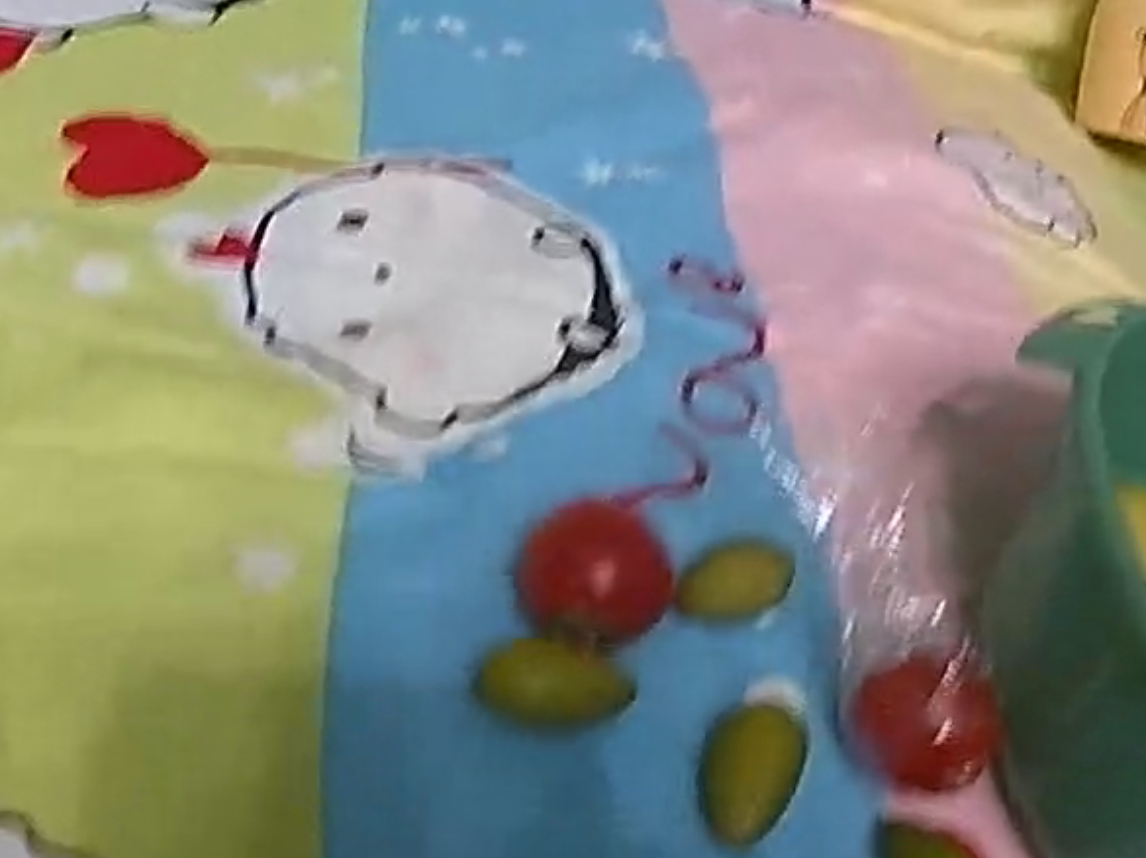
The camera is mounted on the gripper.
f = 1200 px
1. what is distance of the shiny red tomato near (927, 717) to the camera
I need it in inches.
approximately 9.4 inches
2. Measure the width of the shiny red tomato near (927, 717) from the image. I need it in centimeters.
approximately 3.0 centimeters
